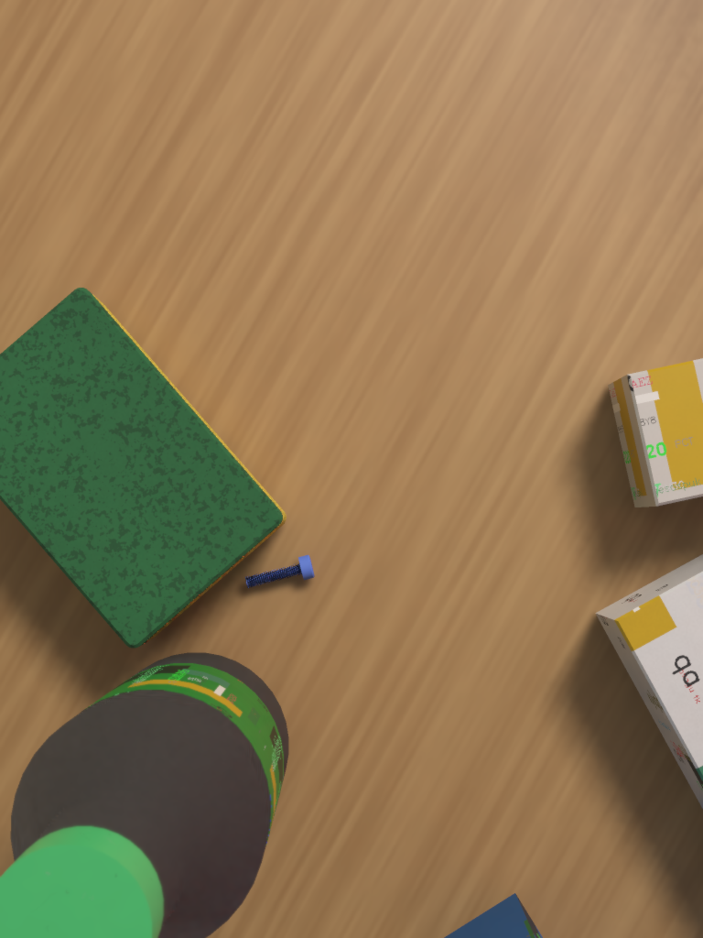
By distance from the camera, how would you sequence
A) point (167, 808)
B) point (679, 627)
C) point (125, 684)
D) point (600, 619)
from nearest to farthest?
point (167, 808) → point (125, 684) → point (679, 627) → point (600, 619)

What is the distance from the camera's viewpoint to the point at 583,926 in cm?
50.5

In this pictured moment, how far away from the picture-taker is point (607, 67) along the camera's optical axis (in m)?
0.514

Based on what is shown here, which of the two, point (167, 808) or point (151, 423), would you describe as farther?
point (151, 423)

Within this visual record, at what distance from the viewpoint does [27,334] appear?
1.569 ft

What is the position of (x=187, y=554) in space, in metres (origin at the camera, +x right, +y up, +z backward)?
(-0.050, -0.026, -0.476)

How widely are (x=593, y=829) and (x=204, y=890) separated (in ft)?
0.657

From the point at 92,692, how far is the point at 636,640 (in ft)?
0.571

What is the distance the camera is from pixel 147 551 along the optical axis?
47.6cm

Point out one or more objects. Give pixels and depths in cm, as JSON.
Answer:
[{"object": "sponge", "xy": [121, 472], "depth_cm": 47.7}]

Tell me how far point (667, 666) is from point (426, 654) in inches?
3.14

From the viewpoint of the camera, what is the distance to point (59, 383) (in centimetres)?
47.8

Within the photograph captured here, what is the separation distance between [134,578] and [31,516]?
0.119ft

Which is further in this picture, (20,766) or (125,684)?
(20,766)

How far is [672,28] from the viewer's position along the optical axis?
1.689 feet

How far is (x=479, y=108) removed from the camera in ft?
1.686

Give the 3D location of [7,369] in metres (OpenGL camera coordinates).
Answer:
(-0.105, 0.030, -0.478)

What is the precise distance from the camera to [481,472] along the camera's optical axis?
0.510 metres
